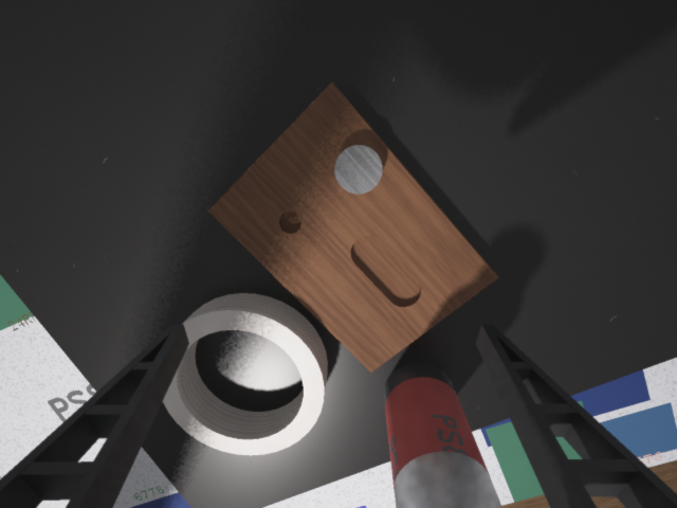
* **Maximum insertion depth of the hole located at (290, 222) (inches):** 0.2 in
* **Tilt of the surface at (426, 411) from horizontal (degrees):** 90 degrees
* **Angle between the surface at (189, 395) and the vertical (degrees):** 0 degrees
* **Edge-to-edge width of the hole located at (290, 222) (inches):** 0.5 in
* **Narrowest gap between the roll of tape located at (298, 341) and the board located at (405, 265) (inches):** 0.3 in
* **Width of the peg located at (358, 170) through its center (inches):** 0.9 in
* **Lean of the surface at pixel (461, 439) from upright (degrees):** 1 degree
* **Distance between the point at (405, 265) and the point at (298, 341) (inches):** 2.9 in
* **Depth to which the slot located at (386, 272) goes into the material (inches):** 0.2 in
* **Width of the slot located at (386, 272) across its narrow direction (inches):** 0.8 in
